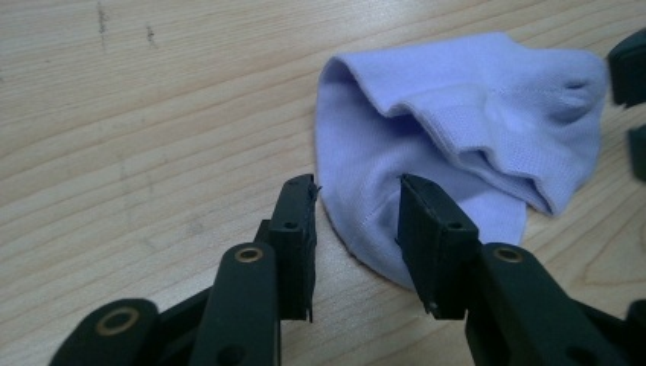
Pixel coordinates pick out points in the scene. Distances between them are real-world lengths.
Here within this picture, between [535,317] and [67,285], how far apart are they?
0.128 meters

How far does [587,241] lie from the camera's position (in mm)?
117

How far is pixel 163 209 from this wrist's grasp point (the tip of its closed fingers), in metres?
0.067

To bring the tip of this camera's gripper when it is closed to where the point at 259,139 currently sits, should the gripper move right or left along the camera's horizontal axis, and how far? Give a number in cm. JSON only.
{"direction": "left", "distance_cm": 3.5}

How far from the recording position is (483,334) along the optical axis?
62mm

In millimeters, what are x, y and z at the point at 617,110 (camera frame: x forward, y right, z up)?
(144, 129, 32)

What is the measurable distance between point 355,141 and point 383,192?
0.022 meters

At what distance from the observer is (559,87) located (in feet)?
0.420

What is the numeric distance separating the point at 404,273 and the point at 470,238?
0.103 feet

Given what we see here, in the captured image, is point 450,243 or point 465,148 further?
point 465,148

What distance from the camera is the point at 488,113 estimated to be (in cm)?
11.8

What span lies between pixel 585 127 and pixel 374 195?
0.328 ft

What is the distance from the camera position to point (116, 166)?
12.4 cm

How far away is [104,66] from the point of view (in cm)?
14.5

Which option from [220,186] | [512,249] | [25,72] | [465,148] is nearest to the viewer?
[512,249]

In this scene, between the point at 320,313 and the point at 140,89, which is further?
the point at 140,89

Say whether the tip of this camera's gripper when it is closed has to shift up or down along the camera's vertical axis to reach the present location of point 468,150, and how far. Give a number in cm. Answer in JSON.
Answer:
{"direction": "up", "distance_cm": 1.8}

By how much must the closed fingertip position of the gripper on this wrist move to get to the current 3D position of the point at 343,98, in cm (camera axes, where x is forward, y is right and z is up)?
(0.0, -0.3, 3.7)

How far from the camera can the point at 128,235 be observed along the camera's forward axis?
113 mm

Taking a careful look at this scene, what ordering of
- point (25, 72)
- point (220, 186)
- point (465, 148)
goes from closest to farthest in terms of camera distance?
point (465, 148)
point (220, 186)
point (25, 72)

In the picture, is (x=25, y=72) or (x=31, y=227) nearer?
(x=31, y=227)

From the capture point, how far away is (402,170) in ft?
0.328

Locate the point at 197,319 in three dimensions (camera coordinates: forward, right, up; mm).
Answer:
(64, -25, -27)

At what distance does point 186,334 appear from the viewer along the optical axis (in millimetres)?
62

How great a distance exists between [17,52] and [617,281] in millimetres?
256

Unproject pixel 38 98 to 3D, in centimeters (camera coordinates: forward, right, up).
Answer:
(13.7, -11.9, 3.5)
